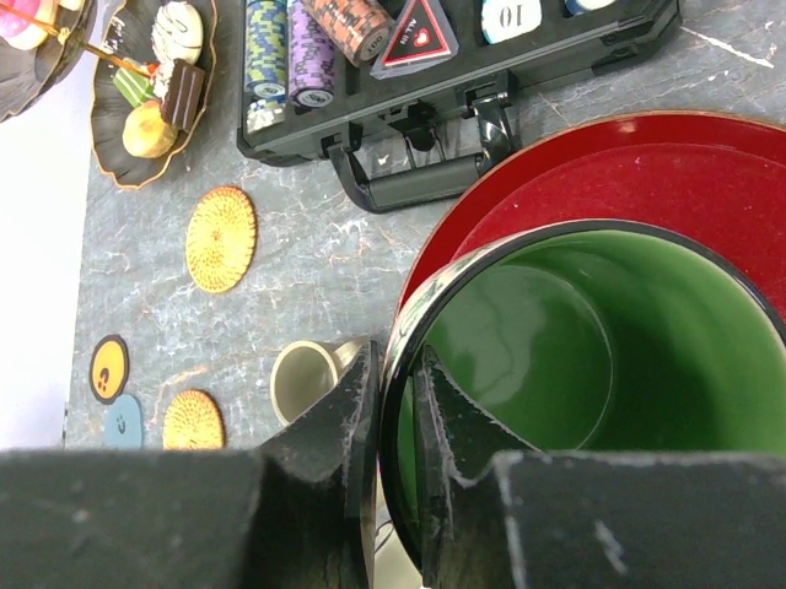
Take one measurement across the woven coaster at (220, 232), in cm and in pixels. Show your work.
Physical span ~ 10.5 cm
Opposite edges: (221, 188), (221, 292)
Span in pixels = 292 - 188 = 104 px
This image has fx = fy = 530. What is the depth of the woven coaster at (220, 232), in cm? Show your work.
Depth = focal length * physical span / span in pixels = 530 * 10.5 / 104 = 53.5 cm
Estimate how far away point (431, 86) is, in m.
0.336
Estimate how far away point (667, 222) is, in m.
0.297
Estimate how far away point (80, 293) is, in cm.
69.2
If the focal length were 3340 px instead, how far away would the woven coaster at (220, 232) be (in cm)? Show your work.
Depth = focal length * physical span / span in pixels = 3340 * 10.5 / 104 = 337.2 cm
